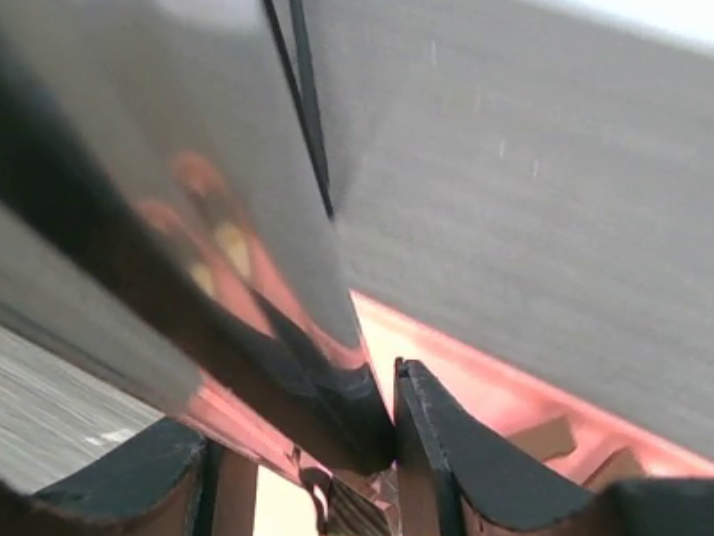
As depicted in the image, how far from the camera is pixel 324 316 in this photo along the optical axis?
0.289 feet

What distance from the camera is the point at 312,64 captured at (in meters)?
0.40

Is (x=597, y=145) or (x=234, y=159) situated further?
(x=597, y=145)

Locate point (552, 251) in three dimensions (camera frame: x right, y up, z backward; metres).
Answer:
(0.094, 0.008, -0.337)

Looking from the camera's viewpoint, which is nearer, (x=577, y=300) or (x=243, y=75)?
(x=243, y=75)

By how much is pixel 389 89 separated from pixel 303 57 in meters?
0.05

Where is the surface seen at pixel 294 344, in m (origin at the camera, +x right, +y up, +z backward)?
(-0.007, -0.009, -0.083)

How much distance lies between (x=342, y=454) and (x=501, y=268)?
0.785ft

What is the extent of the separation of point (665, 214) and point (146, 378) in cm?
32.1

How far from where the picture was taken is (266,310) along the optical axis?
0.248ft

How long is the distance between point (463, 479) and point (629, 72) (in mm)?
351

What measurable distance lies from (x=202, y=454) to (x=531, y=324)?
0.839ft

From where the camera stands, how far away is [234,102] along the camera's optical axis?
0.200 ft

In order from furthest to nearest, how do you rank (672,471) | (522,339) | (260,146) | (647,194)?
(647,194)
(522,339)
(672,471)
(260,146)

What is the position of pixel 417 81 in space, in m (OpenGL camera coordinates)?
(0.033, 0.103, -0.390)

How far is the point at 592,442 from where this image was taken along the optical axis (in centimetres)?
29.2

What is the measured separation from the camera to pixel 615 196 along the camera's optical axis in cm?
34.6

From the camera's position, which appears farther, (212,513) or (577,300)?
(577,300)

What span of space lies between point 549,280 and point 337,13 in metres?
0.21

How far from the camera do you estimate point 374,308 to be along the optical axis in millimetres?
325

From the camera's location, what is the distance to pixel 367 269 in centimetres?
34.4

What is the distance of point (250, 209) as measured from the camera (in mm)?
67

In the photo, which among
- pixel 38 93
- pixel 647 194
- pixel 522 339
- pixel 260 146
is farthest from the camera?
pixel 647 194
